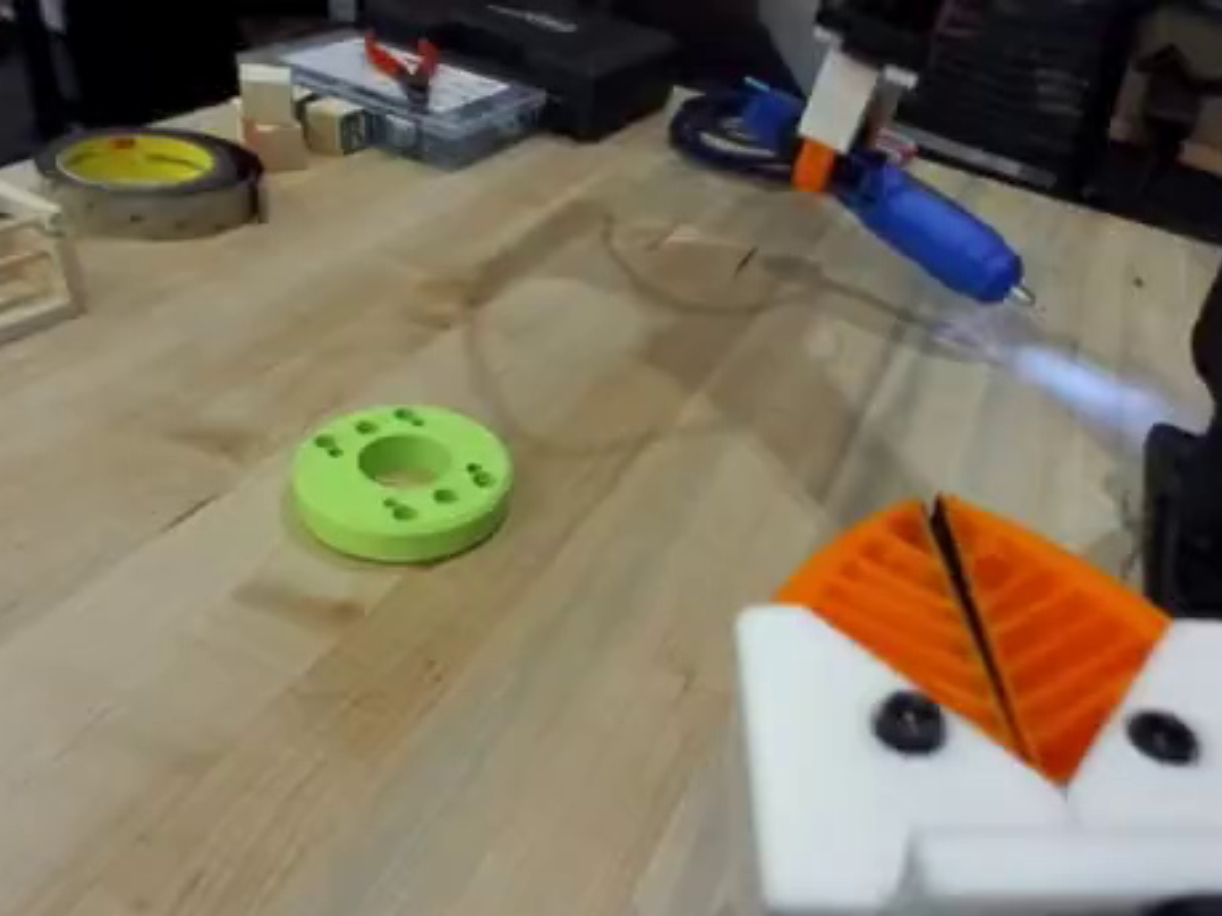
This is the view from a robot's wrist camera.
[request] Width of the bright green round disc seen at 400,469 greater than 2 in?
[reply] Yes.
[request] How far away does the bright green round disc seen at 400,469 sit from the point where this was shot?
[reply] 42.2 cm.
